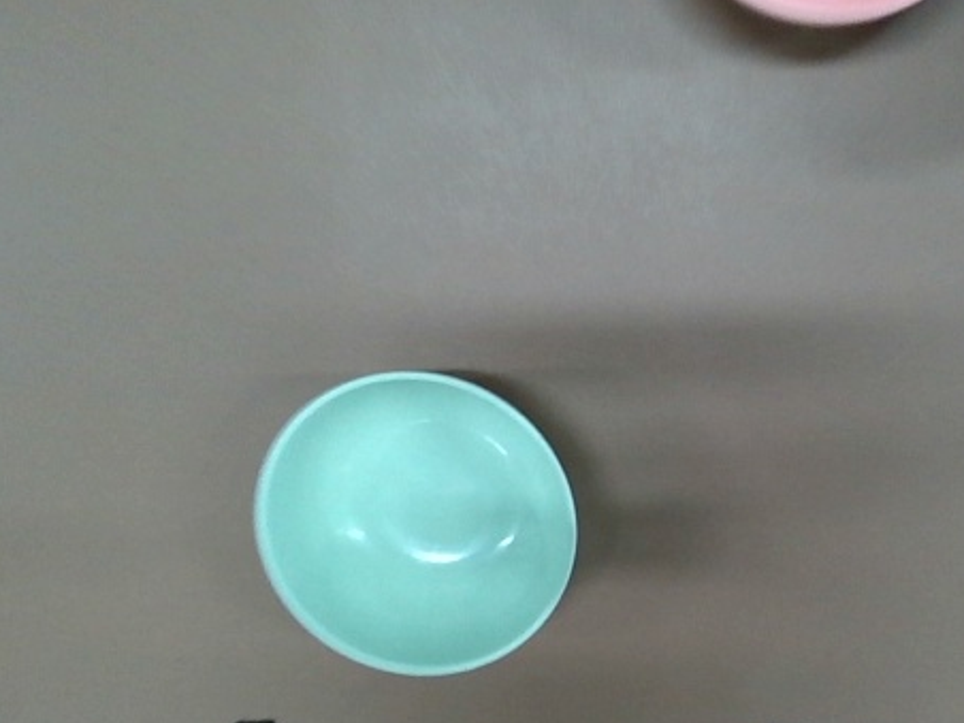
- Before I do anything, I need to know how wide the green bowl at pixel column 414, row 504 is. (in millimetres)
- approximately 137 mm
